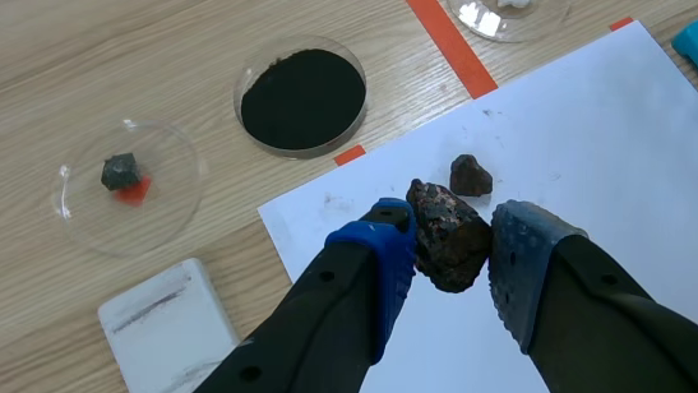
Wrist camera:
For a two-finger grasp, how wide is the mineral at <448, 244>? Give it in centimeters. 2.0 centimeters.
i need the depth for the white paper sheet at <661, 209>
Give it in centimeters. 30.9 centimeters.
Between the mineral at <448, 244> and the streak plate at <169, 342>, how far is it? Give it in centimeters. 20.8 centimeters.
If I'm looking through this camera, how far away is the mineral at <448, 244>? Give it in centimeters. 13.2 centimeters.
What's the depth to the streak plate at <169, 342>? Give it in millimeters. 272 millimeters.
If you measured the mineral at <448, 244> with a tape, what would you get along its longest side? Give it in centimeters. 2.8 centimeters.
